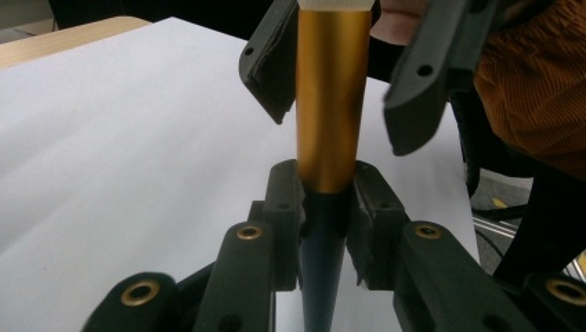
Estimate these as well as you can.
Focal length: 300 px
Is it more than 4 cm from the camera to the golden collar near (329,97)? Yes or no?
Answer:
yes
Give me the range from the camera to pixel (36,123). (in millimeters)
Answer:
264
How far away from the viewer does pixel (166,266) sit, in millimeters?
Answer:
190
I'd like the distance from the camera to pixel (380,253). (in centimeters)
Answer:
7.4
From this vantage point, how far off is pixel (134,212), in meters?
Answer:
0.215
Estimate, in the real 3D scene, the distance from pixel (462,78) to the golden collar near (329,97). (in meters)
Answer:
0.032
